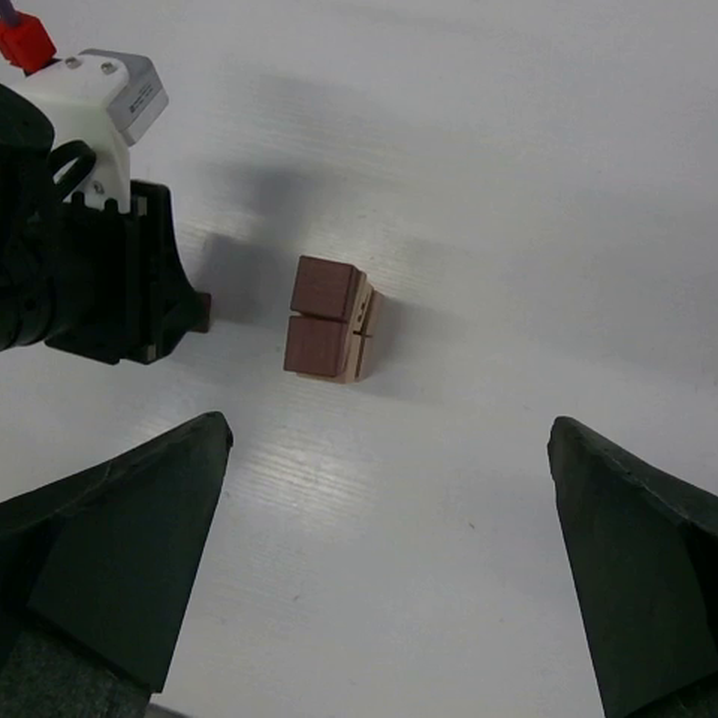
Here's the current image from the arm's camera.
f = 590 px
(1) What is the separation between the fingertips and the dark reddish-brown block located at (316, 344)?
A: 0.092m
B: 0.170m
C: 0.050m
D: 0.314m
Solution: B
